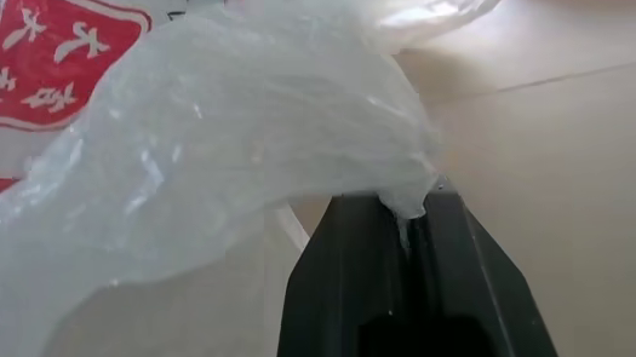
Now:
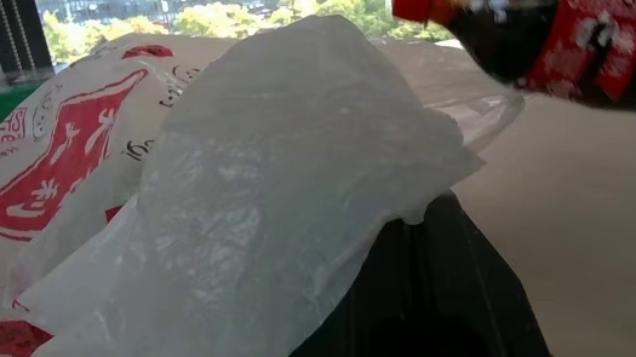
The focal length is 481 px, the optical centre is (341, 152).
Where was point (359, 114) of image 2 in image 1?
moved
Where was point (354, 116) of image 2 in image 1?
moved
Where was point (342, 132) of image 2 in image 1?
moved
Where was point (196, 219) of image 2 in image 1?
moved
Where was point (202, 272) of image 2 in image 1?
moved
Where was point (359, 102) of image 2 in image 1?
moved
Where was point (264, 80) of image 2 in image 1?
moved
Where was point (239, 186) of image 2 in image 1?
moved
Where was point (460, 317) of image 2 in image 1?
on the gripper
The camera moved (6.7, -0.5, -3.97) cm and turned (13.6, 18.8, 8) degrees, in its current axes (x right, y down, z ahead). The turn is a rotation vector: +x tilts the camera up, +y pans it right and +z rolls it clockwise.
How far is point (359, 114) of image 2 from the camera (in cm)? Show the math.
Match in image 1: it moved, so can't triangulate
Depth ~ 8.5 cm
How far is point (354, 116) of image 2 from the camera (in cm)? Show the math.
Match in image 1: it moved, so can't triangulate
Depth ~ 8.4 cm
